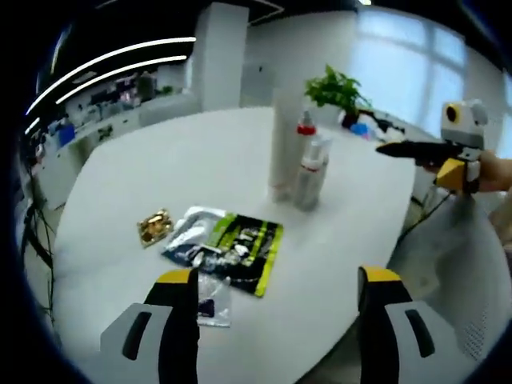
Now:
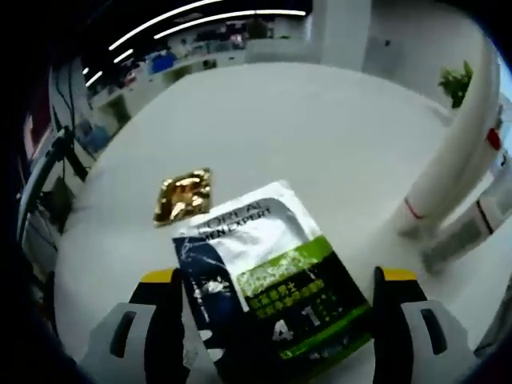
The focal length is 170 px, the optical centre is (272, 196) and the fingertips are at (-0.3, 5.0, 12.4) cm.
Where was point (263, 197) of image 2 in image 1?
[196, 211]
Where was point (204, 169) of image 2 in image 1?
[162, 209]
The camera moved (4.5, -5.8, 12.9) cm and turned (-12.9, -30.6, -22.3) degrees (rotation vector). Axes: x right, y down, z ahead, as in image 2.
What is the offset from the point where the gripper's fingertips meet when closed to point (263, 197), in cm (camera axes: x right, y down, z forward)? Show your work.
Same point in image 1: (196, 211)
Lens distortion: too large to triangulate
Estimated depth: about 15.7 cm
Right of the camera = (x - centre x) * depth / focal length = (263 - 272) * 15.7 / 170 = -0.8 cm
Down from the camera = (y - centre y) * depth / focal length = (197 - 196) * 15.7 / 170 = 0.1 cm
Offset = (right, down, depth) - fingertips = (-0.8, 0.1, 15.7) - (-0.3, 5.0, 12.4) = (-0.5, -4.9, 3.3) cm
If I closed now, would that point be between the fingertips? no
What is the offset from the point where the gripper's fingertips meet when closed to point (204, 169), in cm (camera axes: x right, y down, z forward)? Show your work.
Same point in image 1: (162, 209)
Lens distortion: too large to triangulate
Estimated depth: about 18.3 cm
Right of the camera: about -7.8 cm
Down from the camera: about -3.2 cm
Offset = (right, down, depth) - fingertips = (-7.8, -3.2, 18.3) - (-0.3, 5.0, 12.4) = (-7.5, -8.2, 5.9) cm
If I closed now, would that point be between the fingertips? no
